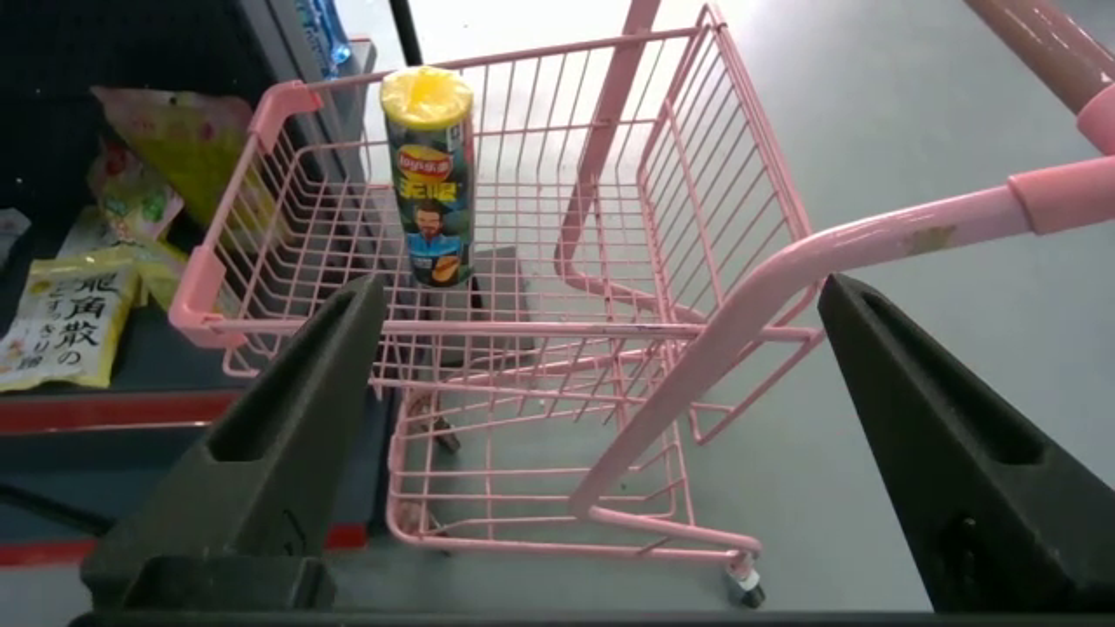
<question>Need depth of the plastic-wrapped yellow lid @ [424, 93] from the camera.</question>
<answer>Roughly 39.7 centimetres.</answer>
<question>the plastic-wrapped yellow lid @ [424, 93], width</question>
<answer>6.2 centimetres wide.</answer>
